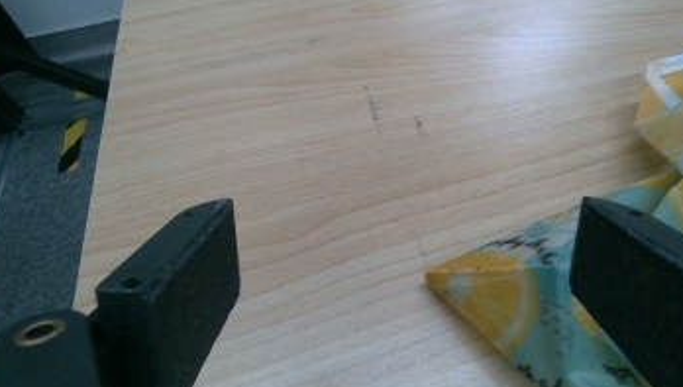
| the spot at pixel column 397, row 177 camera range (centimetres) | 20 |
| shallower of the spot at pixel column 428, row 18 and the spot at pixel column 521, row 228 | spot at pixel column 521, row 228 |
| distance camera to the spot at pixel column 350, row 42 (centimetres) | 27 |
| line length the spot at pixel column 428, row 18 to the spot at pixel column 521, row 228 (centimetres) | 17 |
